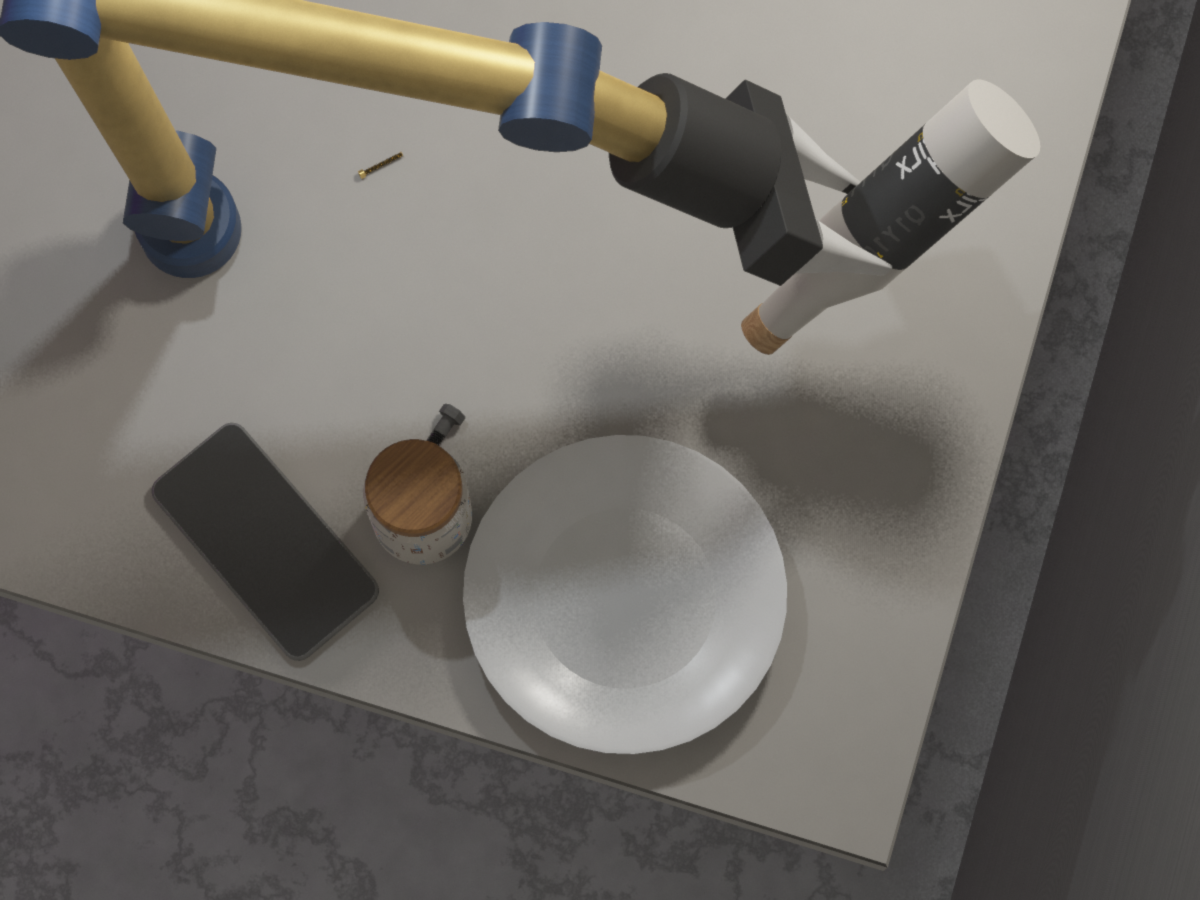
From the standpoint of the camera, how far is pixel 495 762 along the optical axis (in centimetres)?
252.8

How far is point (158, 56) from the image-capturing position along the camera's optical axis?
179.9cm

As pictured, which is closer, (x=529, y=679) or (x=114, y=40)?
(x=114, y=40)

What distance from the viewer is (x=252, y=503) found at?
171.3 cm

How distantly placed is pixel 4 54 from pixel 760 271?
60.5 centimetres

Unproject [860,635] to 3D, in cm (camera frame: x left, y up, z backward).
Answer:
(-17.3, -12.3, -170.2)

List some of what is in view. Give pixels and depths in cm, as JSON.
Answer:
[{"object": "bolt", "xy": [446, 423], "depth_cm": 172.3}]

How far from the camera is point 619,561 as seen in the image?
1.709 m

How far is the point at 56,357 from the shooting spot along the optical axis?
174.6 cm

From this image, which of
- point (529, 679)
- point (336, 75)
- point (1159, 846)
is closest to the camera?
point (336, 75)

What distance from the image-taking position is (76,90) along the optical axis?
4.846 ft

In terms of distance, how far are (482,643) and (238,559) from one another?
17.5 cm

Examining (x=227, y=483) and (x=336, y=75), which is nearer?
(x=336, y=75)

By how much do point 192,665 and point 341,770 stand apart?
184mm

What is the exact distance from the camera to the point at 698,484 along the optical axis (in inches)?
67.28

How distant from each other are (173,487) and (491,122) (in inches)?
13.29

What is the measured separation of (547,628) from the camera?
1.698 metres

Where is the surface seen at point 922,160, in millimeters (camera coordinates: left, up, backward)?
(-196, 176, -1558)
